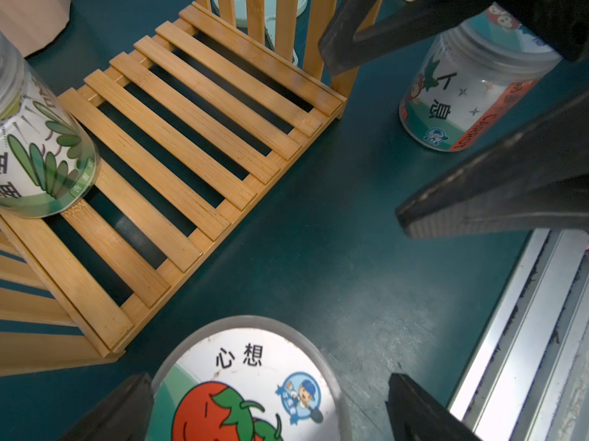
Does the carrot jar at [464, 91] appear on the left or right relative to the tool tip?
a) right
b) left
a

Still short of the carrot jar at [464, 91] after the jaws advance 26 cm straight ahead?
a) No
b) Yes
a

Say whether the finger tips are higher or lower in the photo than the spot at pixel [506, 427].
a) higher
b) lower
a

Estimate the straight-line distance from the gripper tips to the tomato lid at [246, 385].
0.4 in

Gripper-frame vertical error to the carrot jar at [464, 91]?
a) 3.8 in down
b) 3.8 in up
b

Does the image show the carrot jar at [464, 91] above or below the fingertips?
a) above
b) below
a

